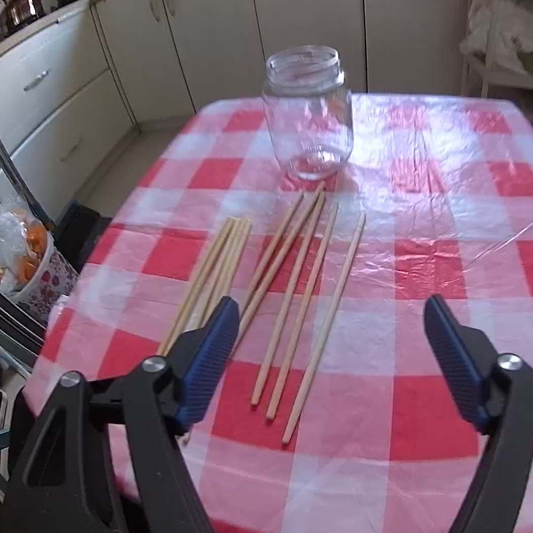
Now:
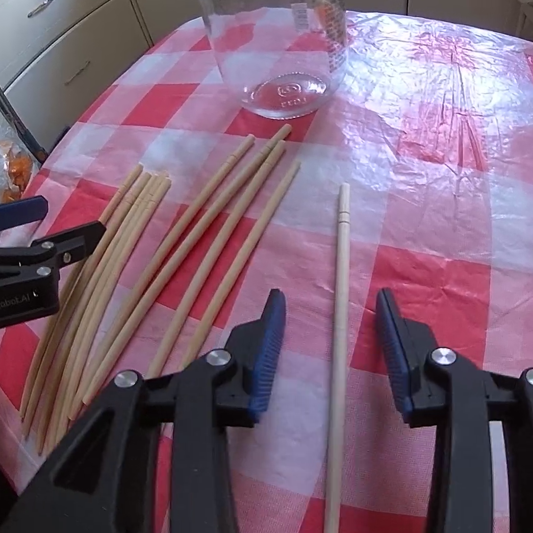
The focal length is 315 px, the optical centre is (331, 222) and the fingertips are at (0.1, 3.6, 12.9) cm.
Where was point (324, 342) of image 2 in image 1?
[378, 290]
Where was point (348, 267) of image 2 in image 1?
[381, 252]
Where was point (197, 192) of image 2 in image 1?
[276, 227]
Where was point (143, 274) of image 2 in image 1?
[253, 277]
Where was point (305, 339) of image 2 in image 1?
[367, 290]
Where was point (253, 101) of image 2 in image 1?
[294, 169]
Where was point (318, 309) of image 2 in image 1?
[370, 275]
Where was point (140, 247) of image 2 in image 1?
[243, 263]
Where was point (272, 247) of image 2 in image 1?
[335, 249]
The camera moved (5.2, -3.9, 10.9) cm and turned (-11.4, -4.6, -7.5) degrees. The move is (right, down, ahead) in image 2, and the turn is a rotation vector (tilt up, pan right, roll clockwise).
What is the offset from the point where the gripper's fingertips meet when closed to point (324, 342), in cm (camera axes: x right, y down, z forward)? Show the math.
Same point in image 1: (378, 290)
Lens distortion: small
With the camera's turn undone = (378, 290) rotated by (11.4, 4.6, 7.5) degrees = (398, 234)
Parallax in y = 234 - 342 = -108 px
Pixels from centre = 234 - 222 = 12 px
Depth = (focal length × move down - pixels from centre × move ahead) / parallax = (315 × (-3.9) - 12 × 10.9) / (-108) = (-1228.5 - 130.8) / (-108) = -1359.3 / (-108) = 12.6 cm
Right of the camera ≈ -0.3 cm
Down from the camera ≈ 5.1 cm
From the fingertips = (right, down, depth) - fingertips = (-0.3, 5.1, 12.6) - (0.1, 3.6, 12.9) = (-0.4, 1.5, -0.3) cm
Between the fingers? maybe
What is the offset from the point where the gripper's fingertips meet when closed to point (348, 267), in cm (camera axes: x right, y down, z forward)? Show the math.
Same point in image 1: (381, 252)
Lens distortion: small
With the camera's turn undone = (381, 252) rotated by (11.4, 4.6, 7.5) degrees = (407, 197)
Parallax in y = 197 - 267 = -70 px
Pixels from centre = 197 - 222 = -25 px
Depth = (focal length × move down - pixels from centre × move ahead) / parallax = (315 × (-3.9) - (-25) × 10.9) / (-70) = (-1228.5 - (-272.5)) / (-70) = -956 / (-70) = 13.7 cm
Right of the camera = (x - centre x) × depth / focal length = (348 - 331) × 13.7 / 315 = 0.7 cm
Down from the camera = (y - centre y) × depth / focal length = (267 - 222) × 13.7 / 315 = 2.0 cm
From the fingertips = (right, down, depth) - fingertips = (0.7, 2.0, 13.7) - (0.1, 3.6, 12.9) = (0.6, -1.6, 0.8) cm
Between the fingers? maybe
